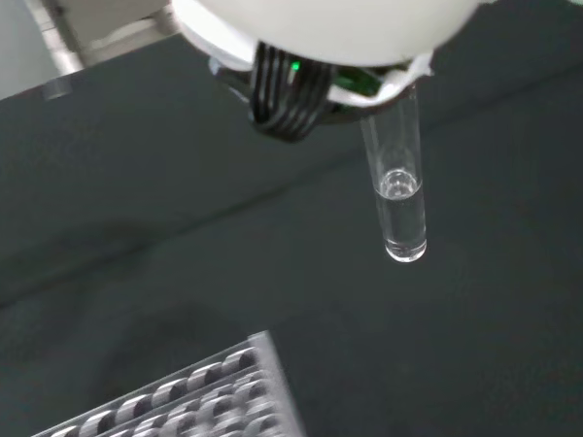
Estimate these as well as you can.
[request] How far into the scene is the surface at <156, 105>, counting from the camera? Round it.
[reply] I'd estimate 28 in.
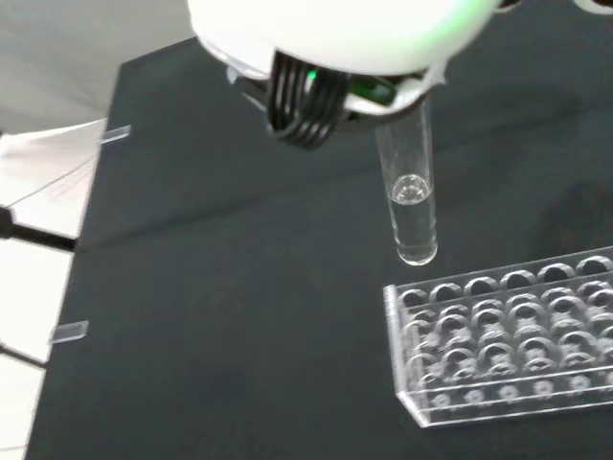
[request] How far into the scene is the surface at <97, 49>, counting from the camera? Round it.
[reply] I'd estimate 54 in.
